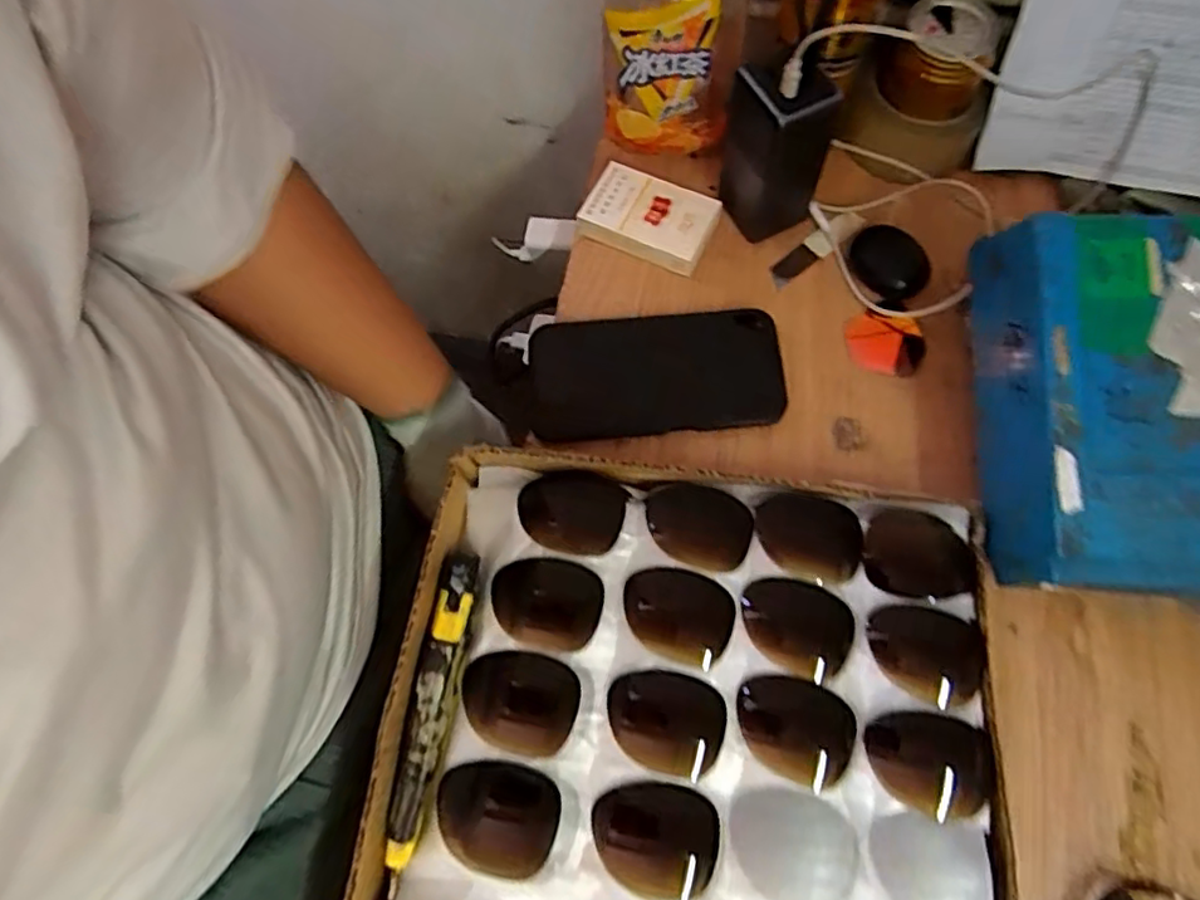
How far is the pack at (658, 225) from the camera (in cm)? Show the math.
Edge pixels: (588, 194), (708, 241)
Actual size ≈ 9.4 cm
Size in the image = √((708 − 588)² + (241 − 194)²) = 129 px
Focal length ≈ 720 px
Distance from the camera = focal length × actual size / size in the image = 720 × 9.4 / 129 = 52.5 cm
